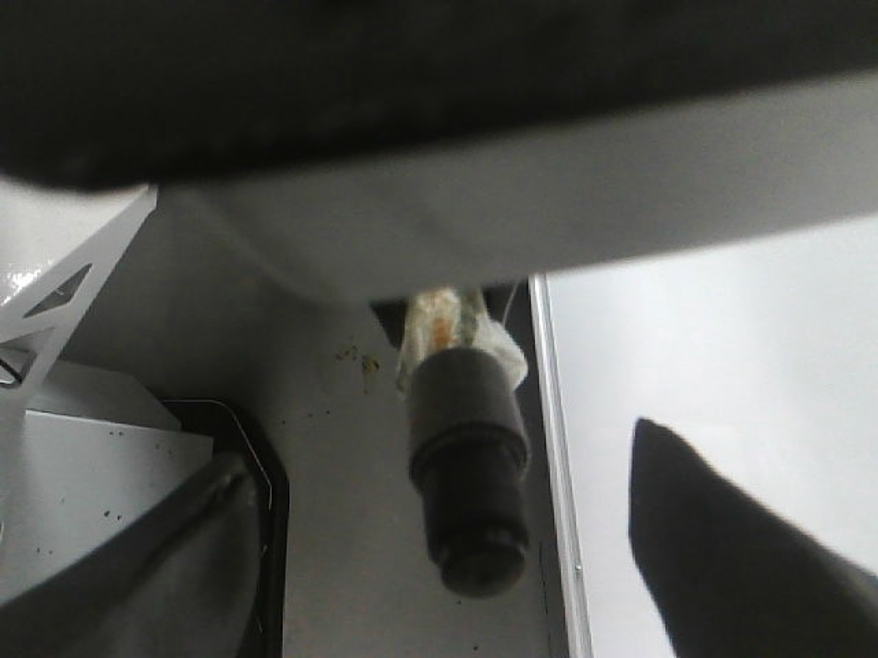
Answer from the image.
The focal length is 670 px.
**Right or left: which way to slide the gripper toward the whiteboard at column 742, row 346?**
right

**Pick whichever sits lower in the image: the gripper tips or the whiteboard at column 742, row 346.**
The gripper tips

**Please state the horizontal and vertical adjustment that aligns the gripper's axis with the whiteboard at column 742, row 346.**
17.1 centimetres right, then 8.3 centimetres down

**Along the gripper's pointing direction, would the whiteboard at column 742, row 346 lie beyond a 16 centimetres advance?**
Yes

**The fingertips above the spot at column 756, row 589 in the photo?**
Yes

